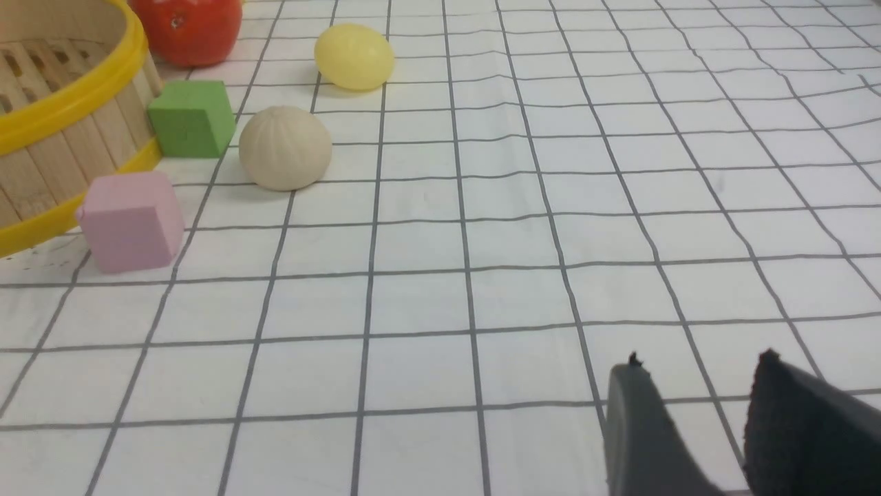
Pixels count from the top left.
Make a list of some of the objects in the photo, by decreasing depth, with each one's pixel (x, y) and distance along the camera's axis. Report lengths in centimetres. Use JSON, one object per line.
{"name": "red round object", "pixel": [184, 33], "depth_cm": 43.6}
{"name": "yellow round object", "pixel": [355, 57], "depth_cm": 42.7}
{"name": "yellow wooden bowl", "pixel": [78, 78], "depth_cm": 40.9}
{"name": "green cube", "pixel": [189, 118], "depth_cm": 36.7}
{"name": "beige round object", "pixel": [283, 148], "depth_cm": 34.1}
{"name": "yellow round object", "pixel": [51, 115], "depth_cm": 30.6}
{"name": "pink cube", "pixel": [133, 221], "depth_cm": 29.3}

